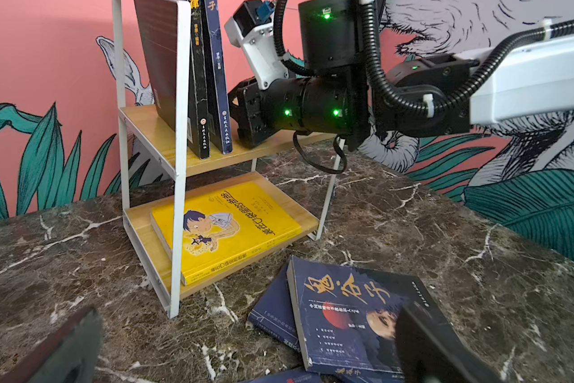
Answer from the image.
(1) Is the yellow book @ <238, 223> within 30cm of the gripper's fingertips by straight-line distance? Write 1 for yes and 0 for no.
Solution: 0
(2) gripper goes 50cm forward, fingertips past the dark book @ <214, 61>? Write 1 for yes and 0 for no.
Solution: 1
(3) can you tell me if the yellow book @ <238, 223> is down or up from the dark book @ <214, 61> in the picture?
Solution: down
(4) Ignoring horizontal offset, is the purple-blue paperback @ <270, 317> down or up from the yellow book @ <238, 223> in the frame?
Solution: down
